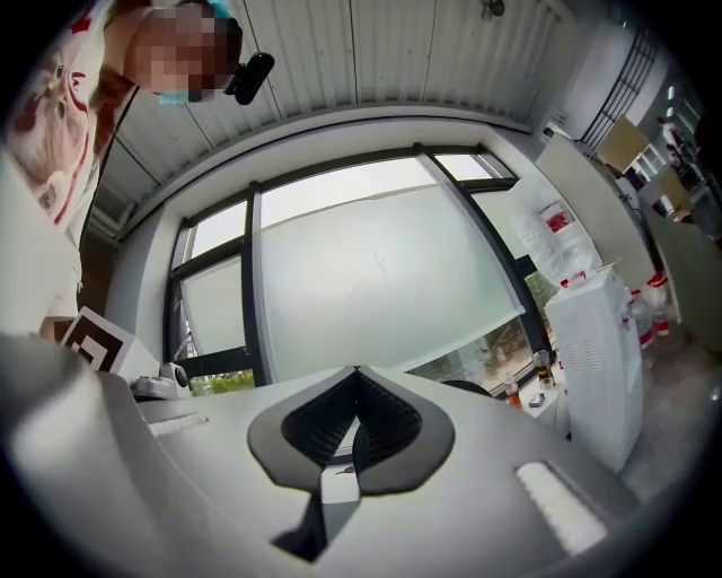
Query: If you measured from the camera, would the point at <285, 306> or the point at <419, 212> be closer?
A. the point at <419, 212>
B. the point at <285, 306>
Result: B. the point at <285, 306>
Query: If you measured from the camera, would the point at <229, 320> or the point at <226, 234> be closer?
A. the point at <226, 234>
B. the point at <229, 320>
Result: B. the point at <229, 320>
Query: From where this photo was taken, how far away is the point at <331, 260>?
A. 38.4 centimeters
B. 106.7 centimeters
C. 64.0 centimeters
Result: B. 106.7 centimeters
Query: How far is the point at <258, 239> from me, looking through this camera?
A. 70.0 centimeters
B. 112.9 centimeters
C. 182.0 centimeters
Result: B. 112.9 centimeters
